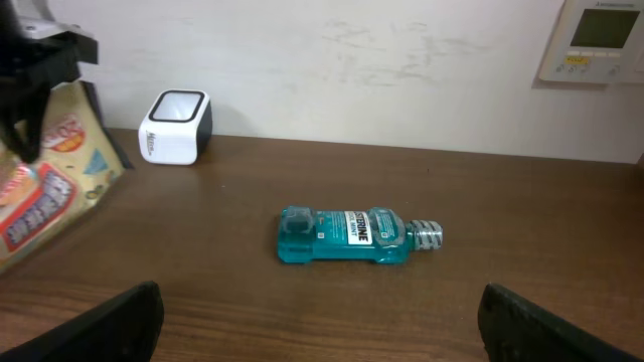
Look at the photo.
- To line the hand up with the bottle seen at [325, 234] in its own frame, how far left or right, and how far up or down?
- right: 0.5 centimeters; down: 11.7 centimeters
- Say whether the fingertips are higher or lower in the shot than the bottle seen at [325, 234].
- lower
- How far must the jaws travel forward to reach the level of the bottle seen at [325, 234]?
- 20.7 centimeters
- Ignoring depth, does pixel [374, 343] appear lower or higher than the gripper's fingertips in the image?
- lower
